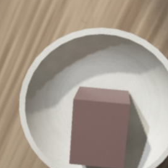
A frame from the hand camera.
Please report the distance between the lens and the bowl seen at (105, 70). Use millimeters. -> 179 mm
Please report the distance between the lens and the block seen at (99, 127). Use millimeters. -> 158 mm
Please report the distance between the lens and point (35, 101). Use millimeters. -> 179 mm
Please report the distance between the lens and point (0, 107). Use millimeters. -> 195 mm
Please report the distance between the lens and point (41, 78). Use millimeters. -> 176 mm
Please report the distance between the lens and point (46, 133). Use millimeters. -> 184 mm
